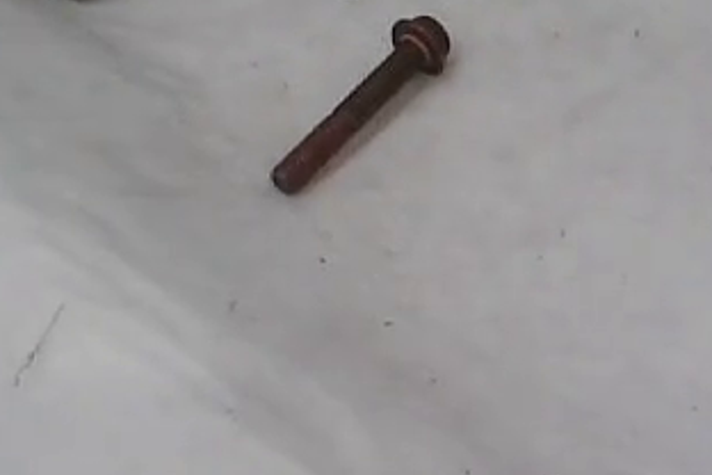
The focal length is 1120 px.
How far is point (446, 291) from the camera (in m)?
0.326
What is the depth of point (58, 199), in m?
0.339
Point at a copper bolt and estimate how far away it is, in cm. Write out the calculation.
Pixel: (418, 39)
Edges: (278, 187), (440, 26)
Size in pixels = √((440 − 278)² + (187 − 26)²) = 228 px
Physical size ≈ 7.5 cm
Depth = focal length × physical size ÷ size in pixels = 1120 × 7.5 ÷ 228 = 36.8 cm
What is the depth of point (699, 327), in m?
0.322
